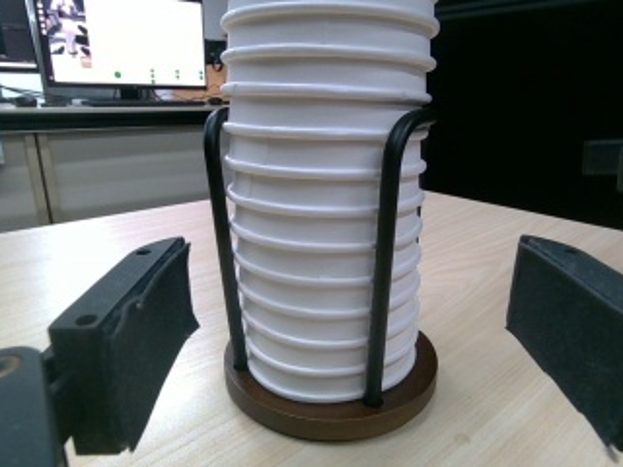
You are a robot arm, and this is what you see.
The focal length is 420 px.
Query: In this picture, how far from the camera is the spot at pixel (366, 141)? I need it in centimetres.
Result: 14.8 cm from the camera.
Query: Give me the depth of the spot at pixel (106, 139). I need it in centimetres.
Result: About 130.5 cm.
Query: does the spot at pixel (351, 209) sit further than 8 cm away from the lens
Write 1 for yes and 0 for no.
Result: 1
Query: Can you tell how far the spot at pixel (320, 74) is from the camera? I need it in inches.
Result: 5.6 in or so.
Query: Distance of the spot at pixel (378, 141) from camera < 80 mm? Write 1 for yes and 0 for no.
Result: 0
